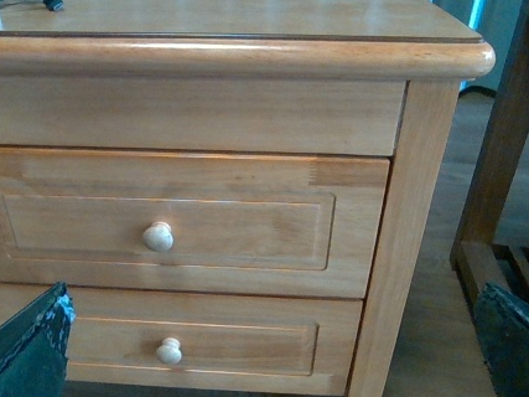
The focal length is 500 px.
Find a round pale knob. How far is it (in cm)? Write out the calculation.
Location: (157, 237)
Edge pixels: (158, 221), (158, 252)
Size in pixels = 252 - 221 = 31 px
True size ≈ 2.6 cm
Distance from the camera = focal length · true size / size in pixels = 500 · 2.6 / 31 = 41.9 cm
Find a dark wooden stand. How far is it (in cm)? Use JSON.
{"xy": [520, 91], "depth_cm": 69.3}
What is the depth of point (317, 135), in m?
0.372
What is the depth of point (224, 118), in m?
0.368
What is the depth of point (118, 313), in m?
0.490
